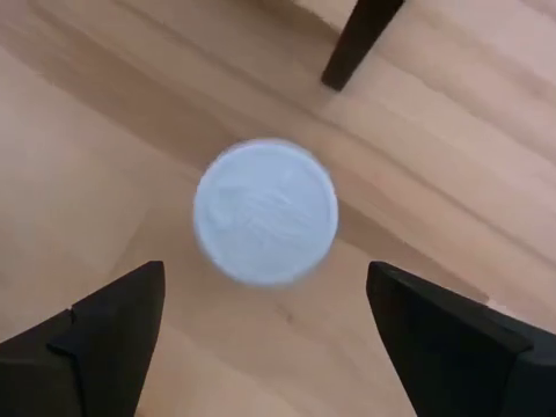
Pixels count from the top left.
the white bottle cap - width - 1.5 inches.
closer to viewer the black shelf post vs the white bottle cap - The white bottle cap.
